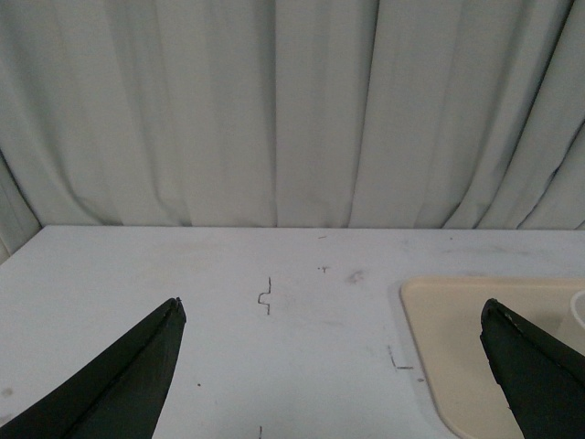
Comparing how far point (429, 374) and point (239, 329) are from the camera, the nearer is point (429, 374).
As far as I can tell, point (280, 32) is 43.2 cm from the camera.
Point (46, 337) lies at roughly 42.0 cm from the camera.
Going straight from point (411, 220) to point (560, 157) covers 23.1 cm.
